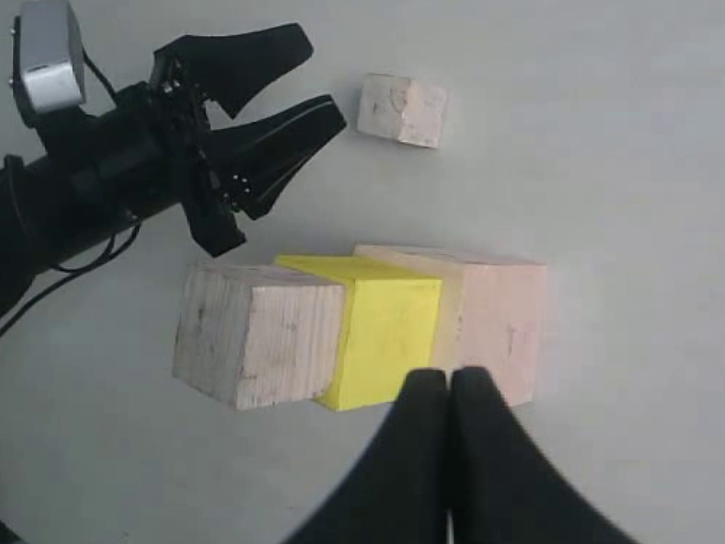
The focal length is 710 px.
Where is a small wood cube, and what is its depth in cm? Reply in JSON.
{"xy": [260, 327], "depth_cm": 29.7}
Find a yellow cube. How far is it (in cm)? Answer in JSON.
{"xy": [392, 302], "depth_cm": 35.0}
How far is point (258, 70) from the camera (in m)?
0.435
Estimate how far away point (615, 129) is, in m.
0.404
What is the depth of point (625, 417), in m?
0.390
